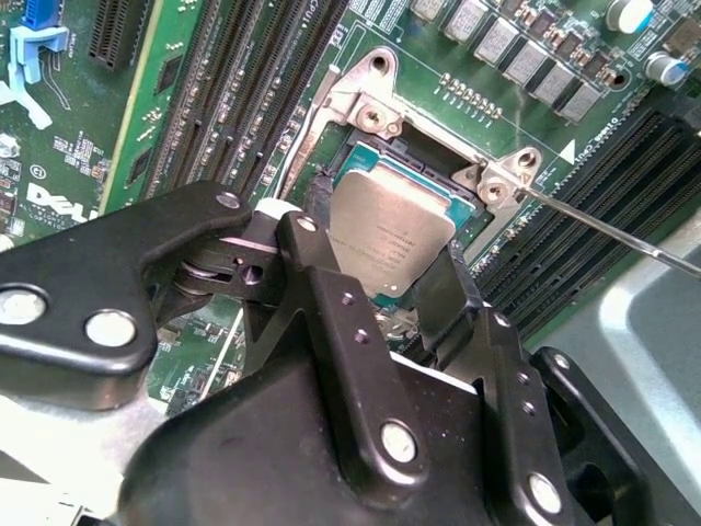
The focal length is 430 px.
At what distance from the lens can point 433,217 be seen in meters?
0.14

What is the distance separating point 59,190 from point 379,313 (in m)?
0.12

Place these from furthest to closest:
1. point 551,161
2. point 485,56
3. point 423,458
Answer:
point 551,161 → point 485,56 → point 423,458

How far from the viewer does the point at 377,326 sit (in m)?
0.08

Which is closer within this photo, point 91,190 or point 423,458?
point 423,458

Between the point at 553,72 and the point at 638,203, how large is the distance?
58 millimetres

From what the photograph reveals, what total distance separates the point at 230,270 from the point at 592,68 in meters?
0.12

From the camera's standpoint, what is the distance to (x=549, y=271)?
0.530 ft

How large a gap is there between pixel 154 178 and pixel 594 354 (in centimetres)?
16.9

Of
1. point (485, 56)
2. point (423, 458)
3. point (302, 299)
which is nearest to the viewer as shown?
point (423, 458)

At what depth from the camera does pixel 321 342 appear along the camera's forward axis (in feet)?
0.25

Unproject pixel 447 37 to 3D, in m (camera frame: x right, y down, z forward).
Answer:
(0.027, -0.062, 0.119)

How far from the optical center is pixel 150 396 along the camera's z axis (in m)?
0.22

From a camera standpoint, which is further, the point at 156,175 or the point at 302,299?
the point at 156,175

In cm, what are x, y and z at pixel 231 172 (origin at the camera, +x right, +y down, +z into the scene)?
(-3.8, -2.9, 14.1)

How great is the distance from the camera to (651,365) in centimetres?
14.5

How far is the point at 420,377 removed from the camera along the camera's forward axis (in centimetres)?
8.8

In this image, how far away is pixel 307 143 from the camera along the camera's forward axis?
137 mm

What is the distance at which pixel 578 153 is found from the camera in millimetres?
138

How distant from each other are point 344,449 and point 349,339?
19 millimetres

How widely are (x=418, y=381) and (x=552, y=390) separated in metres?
0.04

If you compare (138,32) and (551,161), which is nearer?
(138,32)

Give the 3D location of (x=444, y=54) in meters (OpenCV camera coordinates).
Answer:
(0.027, -0.058, 0.122)
